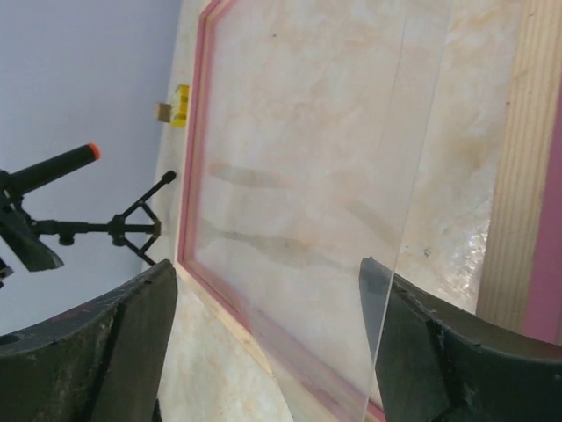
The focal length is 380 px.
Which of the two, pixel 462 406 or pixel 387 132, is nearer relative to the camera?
pixel 462 406

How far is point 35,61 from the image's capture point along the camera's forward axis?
2.151 feet

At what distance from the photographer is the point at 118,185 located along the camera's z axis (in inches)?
31.66

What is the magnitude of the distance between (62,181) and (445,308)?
822 mm

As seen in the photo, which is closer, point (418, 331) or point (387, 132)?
point (418, 331)

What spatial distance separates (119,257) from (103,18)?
0.501 meters

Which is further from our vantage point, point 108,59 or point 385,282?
point 108,59

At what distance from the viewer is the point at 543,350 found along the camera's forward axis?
6.5cm

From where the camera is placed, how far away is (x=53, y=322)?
8.5cm

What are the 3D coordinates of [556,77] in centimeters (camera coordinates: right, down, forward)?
(7.7, -3.7, 10.5)

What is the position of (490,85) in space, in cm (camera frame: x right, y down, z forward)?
(8.0, -4.8, 14.5)

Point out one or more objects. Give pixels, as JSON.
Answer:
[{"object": "clear pane", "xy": [301, 177]}]

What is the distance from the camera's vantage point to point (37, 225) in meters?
0.544

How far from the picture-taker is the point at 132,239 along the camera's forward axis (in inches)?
24.74

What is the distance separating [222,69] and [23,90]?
0.459 meters

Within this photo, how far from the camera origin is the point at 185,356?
1.633 ft

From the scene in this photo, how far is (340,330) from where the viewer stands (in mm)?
215

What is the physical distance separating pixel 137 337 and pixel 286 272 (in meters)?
0.178
